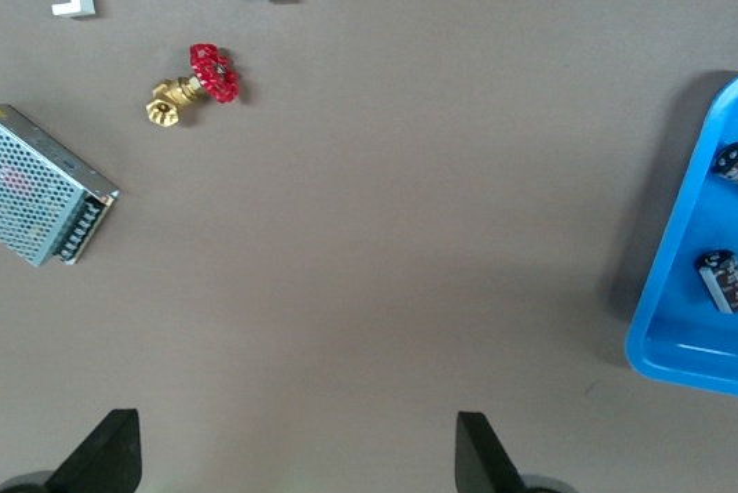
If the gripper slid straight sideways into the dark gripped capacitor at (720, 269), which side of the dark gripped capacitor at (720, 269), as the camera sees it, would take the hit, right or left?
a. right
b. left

b

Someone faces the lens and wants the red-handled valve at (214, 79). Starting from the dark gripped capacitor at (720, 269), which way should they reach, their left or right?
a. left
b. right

b

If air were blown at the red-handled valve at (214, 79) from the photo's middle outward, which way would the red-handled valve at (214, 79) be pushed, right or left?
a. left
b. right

a

